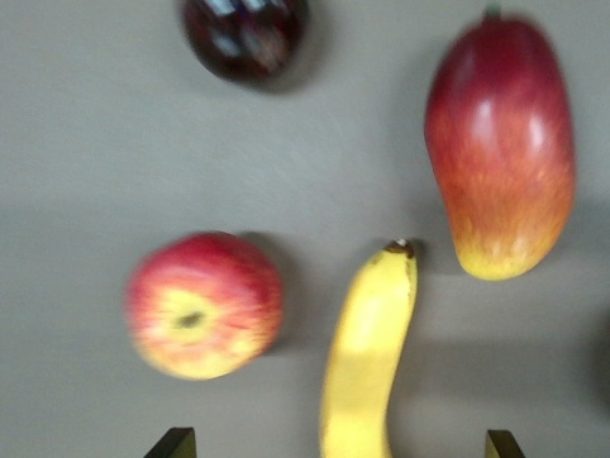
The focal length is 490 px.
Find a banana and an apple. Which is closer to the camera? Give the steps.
Banana: at (363, 404), depth ≈ 25.7 cm
Apple: at (201, 305), depth ≈ 22.5 cm
Depths: 22.5 < 25.7
Answer: apple
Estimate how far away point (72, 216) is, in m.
0.29
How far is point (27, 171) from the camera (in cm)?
28.8
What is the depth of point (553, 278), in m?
0.27
